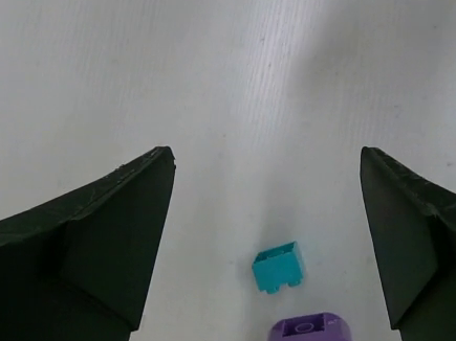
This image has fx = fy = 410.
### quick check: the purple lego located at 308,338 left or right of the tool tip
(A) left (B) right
B

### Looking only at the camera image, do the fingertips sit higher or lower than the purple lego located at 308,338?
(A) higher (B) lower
A

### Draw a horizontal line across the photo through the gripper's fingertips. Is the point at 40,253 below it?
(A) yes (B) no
A

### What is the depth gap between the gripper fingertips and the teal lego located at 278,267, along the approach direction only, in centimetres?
1.1 cm

